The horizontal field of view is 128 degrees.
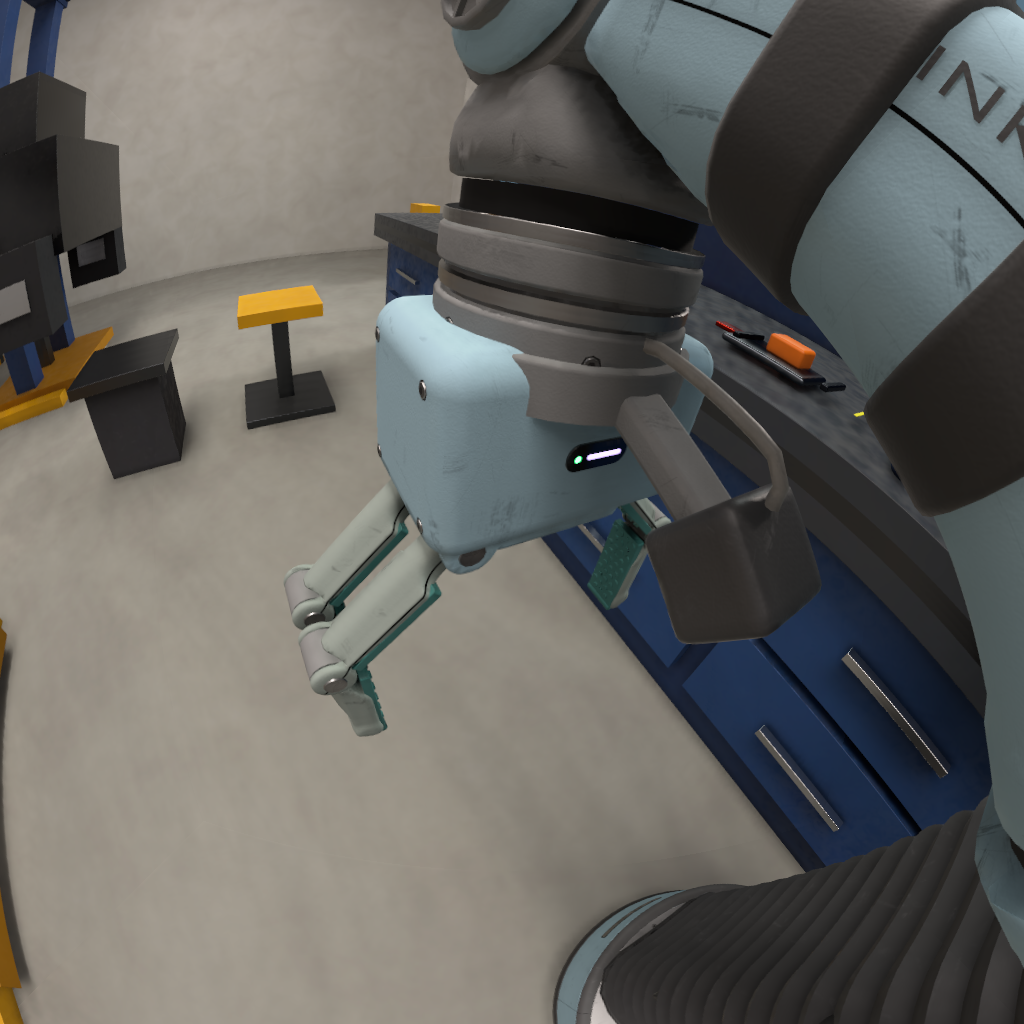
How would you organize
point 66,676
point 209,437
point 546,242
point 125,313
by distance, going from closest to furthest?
point 546,242 < point 66,676 < point 209,437 < point 125,313

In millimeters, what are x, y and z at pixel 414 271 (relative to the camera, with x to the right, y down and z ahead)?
(-473, -1168, 1975)

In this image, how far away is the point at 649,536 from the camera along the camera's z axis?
84 millimetres

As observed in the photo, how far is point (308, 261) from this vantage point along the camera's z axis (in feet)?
15.539

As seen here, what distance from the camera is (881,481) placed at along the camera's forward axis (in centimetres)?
53.6

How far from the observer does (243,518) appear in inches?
57.04

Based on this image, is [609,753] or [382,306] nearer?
[609,753]

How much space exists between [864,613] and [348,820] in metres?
1.117

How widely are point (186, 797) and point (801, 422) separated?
149.5 centimetres

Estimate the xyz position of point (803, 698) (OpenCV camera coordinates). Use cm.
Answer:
(59.4, 38.0, 74.5)

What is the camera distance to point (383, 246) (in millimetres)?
5561

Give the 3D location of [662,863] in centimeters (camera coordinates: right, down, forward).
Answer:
(35.4, 82.7, 81.1)

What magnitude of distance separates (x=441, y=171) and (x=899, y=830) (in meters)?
7.378

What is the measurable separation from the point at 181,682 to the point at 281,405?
1.426m

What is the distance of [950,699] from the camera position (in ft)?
1.493

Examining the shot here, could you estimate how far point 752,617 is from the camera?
0.213 ft

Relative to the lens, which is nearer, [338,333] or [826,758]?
[826,758]

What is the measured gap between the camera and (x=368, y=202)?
197.36 inches

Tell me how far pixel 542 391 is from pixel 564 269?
2.4 cm

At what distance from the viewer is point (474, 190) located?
0.077m

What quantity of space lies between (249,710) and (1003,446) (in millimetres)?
1282

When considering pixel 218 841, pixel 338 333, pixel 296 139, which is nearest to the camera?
pixel 218 841
